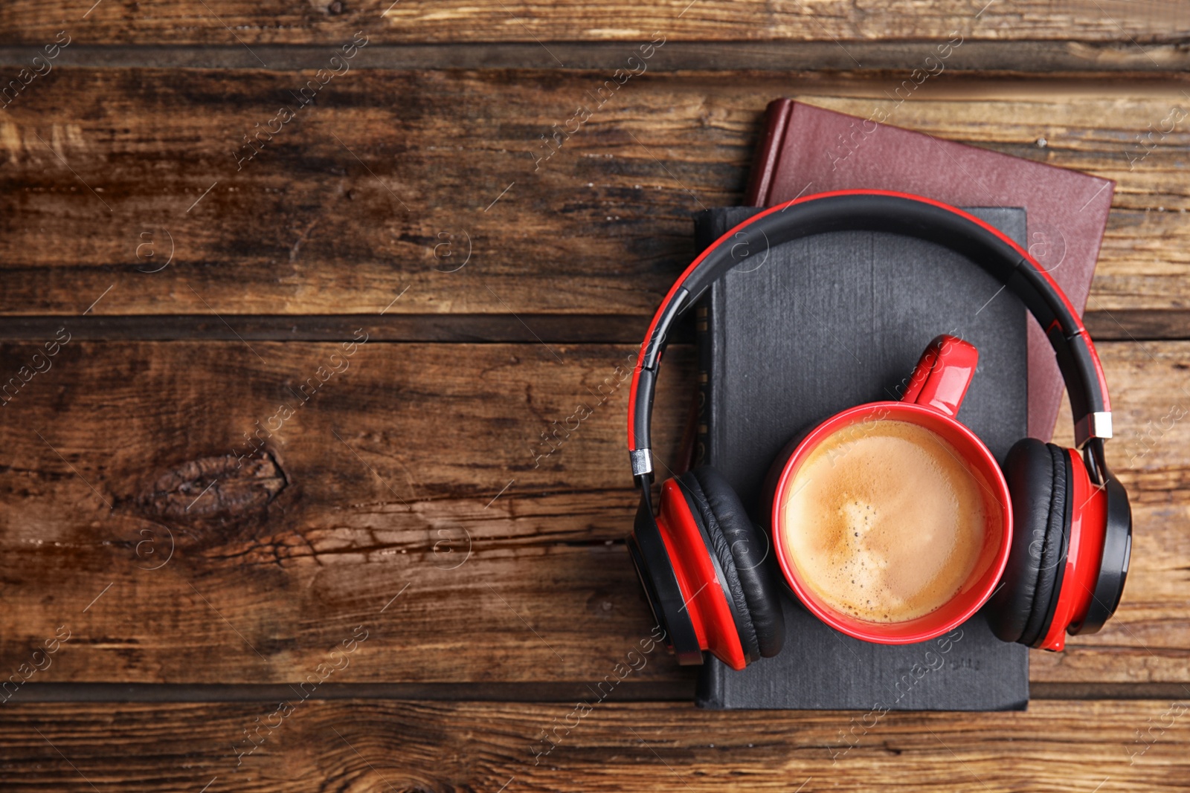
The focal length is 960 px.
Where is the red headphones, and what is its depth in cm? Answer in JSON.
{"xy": [1039, 476], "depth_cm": 34.4}
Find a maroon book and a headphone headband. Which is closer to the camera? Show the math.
Maroon book: pixel (952, 180), depth ≈ 41.0 cm
Headphone headband: pixel (896, 222), depth ≈ 36.4 cm
Comparison: 36.4 < 41.0
Answer: headphone headband
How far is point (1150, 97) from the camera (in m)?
0.43
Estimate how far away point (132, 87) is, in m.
0.43
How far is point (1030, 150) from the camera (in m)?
0.43
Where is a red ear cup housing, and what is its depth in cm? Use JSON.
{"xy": [1051, 547], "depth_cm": 33.9}
